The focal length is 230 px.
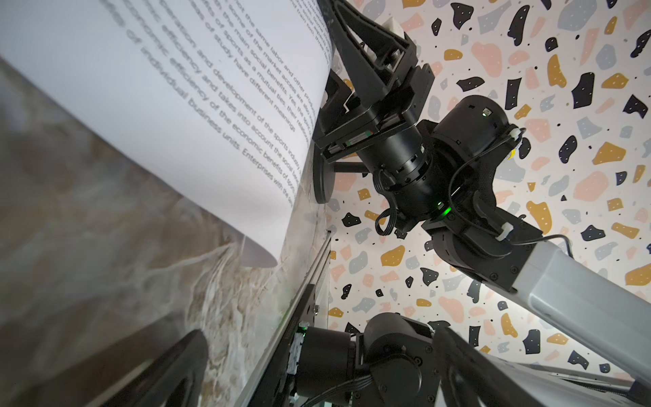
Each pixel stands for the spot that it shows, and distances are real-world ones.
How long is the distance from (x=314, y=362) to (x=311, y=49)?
9.52 inches

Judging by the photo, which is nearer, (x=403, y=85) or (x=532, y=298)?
(x=403, y=85)

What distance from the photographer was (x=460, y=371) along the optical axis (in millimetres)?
75

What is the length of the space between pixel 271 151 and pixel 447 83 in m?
0.494

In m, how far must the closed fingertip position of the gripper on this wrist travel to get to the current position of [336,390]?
0.151

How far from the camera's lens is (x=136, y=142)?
0.231 ft

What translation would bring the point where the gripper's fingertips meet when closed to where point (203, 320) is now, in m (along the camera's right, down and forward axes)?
(-0.056, -0.003, 0.015)

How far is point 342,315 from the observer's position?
579mm

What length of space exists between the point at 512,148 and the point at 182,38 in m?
0.272

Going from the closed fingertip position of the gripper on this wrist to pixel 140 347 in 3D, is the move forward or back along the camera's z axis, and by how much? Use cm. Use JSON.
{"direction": "back", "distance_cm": 1.7}

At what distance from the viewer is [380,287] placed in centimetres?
55.3

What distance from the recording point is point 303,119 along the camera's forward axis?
5.17 inches

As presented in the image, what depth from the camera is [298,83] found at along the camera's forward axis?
0.128m

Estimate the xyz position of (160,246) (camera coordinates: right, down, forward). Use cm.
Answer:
(-5.9, 1.1, 8.3)

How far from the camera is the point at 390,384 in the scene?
7.75 inches

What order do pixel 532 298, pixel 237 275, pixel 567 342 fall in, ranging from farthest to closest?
pixel 567 342 > pixel 532 298 > pixel 237 275

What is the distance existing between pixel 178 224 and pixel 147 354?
0.144 feet

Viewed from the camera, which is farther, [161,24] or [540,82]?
[540,82]

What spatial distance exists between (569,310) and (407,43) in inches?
9.65

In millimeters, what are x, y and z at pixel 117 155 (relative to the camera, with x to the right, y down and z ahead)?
(-60, -16, 67)

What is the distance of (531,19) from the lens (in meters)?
0.419

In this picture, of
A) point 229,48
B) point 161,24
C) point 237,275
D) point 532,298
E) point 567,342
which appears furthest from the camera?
point 567,342

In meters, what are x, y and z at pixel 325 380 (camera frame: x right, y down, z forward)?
(0.004, 0.147, 0.215)

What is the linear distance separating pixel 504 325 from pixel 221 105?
0.706m

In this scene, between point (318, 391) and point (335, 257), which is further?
point (335, 257)

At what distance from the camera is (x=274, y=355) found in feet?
0.628

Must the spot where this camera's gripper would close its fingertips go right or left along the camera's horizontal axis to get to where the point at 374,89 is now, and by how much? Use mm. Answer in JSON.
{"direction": "right", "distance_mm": 38}
